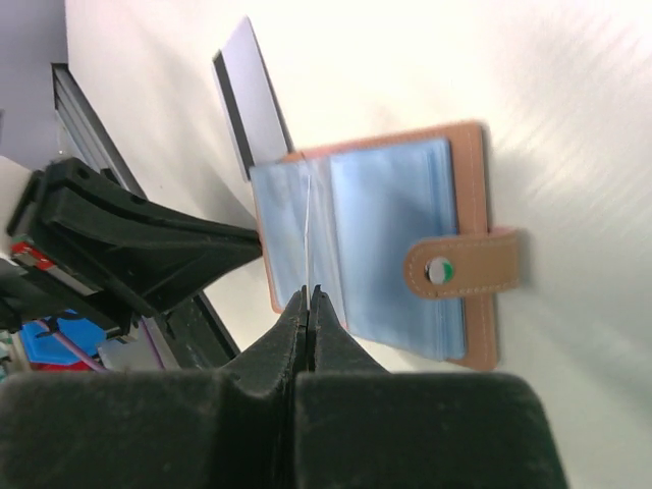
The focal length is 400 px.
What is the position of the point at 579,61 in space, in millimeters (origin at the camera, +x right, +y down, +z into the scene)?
(76, -56, 120)

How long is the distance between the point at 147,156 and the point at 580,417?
39.3 centimetres

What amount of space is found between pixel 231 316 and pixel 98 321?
12.0 cm

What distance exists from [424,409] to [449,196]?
0.133 m

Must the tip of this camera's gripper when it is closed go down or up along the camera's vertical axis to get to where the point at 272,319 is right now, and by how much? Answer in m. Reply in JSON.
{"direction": "down", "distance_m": 0.034}

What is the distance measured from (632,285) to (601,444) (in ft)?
0.208

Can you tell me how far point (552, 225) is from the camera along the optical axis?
0.138 meters

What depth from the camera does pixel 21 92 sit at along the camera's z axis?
21.85 inches

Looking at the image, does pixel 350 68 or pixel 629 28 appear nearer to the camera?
pixel 629 28

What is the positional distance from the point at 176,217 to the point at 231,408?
226mm

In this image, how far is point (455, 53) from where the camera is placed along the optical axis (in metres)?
0.147

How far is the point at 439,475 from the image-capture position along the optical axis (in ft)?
0.095

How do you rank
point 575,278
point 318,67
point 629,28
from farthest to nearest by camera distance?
point 318,67 > point 575,278 > point 629,28

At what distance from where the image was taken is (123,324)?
0.245m

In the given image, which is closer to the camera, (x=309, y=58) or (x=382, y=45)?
(x=382, y=45)

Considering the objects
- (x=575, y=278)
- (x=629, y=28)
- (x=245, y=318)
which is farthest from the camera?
(x=245, y=318)

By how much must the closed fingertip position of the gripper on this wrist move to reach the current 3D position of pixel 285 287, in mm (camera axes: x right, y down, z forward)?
(-21, 6, 104)

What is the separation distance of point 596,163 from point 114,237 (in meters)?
0.222

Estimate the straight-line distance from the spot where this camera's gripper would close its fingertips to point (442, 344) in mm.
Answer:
66

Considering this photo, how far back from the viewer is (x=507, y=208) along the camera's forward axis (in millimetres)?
148

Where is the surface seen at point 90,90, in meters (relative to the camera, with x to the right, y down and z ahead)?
(-0.280, -0.184, 0.464)

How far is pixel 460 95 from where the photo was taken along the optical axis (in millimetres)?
150

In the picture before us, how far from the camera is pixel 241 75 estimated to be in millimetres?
243

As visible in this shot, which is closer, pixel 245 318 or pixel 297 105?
pixel 297 105

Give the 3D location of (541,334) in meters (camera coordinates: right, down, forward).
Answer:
(0.081, 0.033, 0.151)

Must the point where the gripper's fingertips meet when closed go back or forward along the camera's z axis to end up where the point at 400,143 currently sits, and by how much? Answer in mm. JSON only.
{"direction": "forward", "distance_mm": 21}

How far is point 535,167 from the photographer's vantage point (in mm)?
137
